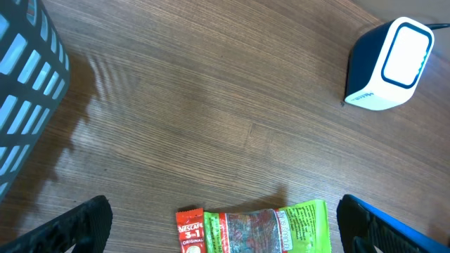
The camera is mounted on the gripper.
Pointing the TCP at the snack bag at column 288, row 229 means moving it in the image down.
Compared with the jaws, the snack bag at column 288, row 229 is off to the right.
